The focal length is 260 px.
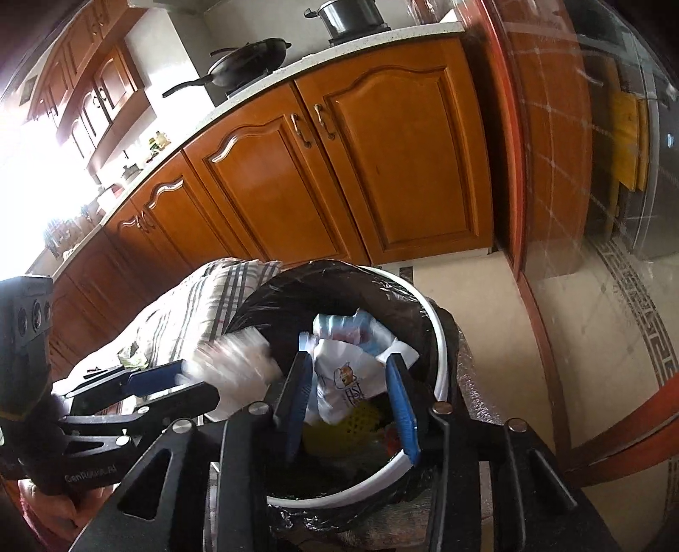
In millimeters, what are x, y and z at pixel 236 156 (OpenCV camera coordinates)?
(-343, -426, 709)

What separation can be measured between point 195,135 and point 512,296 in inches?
45.81

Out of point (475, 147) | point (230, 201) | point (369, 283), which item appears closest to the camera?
point (369, 283)

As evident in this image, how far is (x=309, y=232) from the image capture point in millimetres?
903

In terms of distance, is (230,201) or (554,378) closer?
(554,378)

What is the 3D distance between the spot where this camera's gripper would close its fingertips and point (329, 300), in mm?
134

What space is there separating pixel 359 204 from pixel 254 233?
0.412 m

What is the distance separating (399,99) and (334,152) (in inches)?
9.58

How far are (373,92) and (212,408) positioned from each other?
724 millimetres

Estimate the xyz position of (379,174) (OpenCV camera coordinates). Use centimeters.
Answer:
(10.4, -33.8, 71.3)

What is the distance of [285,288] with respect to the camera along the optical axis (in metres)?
0.252

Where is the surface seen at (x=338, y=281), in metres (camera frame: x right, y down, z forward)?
(-0.005, -0.008, 0.248)

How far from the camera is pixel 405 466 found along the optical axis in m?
0.114

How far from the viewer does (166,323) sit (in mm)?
364

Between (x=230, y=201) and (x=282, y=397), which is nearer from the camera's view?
(x=282, y=397)

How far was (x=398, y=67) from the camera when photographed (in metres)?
0.468

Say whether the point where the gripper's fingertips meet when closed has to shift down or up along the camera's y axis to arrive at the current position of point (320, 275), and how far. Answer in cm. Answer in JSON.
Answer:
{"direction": "up", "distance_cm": 5.0}

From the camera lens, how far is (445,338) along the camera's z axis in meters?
0.153

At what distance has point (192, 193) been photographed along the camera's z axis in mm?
828

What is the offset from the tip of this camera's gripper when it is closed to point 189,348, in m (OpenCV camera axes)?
(-0.192, 0.037, 0.151)

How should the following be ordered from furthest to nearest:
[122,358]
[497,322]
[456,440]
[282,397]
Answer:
[497,322] → [122,358] → [282,397] → [456,440]

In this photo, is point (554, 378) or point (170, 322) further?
point (554, 378)

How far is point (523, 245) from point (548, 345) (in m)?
0.316

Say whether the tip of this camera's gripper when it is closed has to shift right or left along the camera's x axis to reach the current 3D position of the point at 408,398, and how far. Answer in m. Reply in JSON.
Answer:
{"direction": "right", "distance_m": 0.022}

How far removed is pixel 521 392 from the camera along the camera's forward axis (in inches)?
20.22

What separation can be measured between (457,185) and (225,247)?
90.0 cm

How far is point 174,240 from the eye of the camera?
3.327 feet
